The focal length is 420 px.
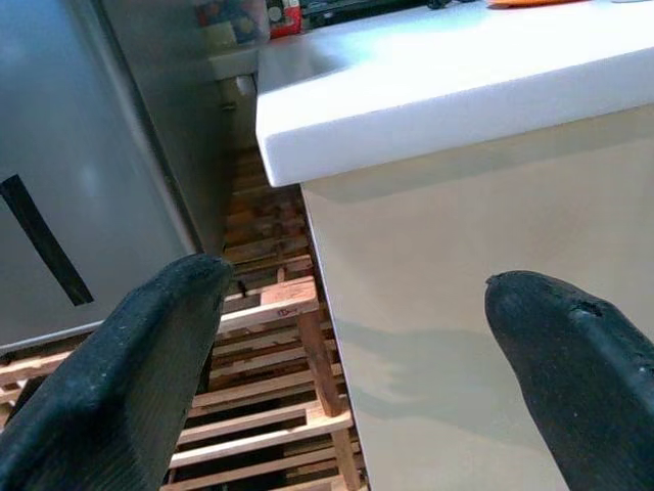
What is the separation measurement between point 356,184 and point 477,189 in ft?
0.290

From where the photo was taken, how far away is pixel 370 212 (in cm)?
29.4

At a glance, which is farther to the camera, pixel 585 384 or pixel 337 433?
pixel 337 433

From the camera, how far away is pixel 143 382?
63 millimetres

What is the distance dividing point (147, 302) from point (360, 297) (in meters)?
0.279

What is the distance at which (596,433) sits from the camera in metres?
0.067

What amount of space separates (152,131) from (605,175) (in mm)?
343

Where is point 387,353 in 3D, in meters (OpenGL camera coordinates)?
(0.056, -0.105, -0.386)

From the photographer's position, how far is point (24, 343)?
1.266 ft

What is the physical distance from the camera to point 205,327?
0.088 metres

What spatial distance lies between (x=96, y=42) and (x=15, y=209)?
140mm

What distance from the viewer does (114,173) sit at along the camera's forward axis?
310mm

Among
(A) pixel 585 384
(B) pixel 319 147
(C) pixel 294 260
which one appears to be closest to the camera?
(A) pixel 585 384

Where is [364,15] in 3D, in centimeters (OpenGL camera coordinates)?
(7.4, 45.4, -83.1)

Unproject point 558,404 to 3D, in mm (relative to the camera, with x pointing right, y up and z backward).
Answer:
(43, -30, -77)

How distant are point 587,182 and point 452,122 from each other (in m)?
0.125

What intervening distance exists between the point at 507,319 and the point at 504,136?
0.692 ft

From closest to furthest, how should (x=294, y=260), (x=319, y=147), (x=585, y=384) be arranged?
(x=585, y=384) → (x=319, y=147) → (x=294, y=260)

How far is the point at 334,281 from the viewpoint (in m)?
0.330

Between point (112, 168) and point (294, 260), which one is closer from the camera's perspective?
point (112, 168)

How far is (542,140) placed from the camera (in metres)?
0.277

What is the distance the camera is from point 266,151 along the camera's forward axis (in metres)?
0.259
